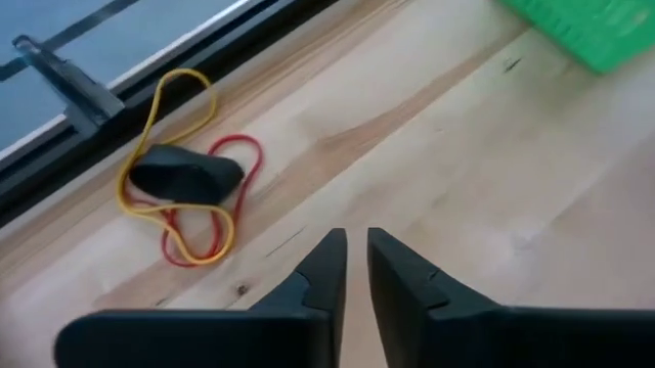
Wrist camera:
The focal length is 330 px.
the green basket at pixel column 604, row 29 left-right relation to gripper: right
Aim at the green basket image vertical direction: up
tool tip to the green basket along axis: 8 cm
